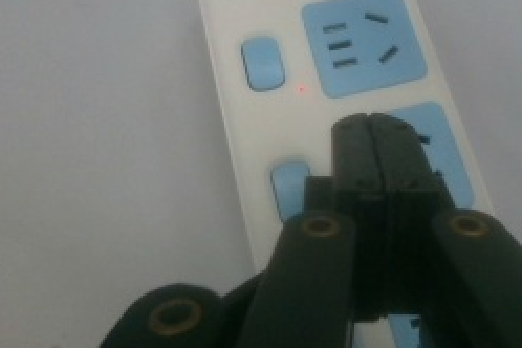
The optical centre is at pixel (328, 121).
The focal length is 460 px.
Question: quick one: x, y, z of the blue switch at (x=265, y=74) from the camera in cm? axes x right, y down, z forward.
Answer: (-2.0, -1.5, 14.2)

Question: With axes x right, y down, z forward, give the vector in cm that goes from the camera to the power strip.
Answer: (-0.2, -2.3, 14.5)

